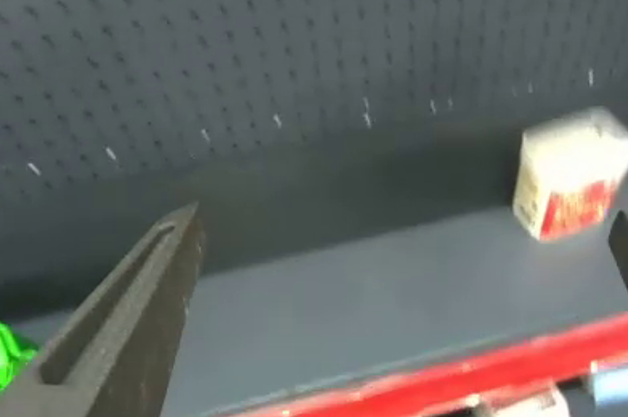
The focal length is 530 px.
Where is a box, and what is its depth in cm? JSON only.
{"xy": [577, 154], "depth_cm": 42.3}
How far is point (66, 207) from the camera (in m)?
0.543
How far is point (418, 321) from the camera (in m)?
0.425
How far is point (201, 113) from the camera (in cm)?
53.1
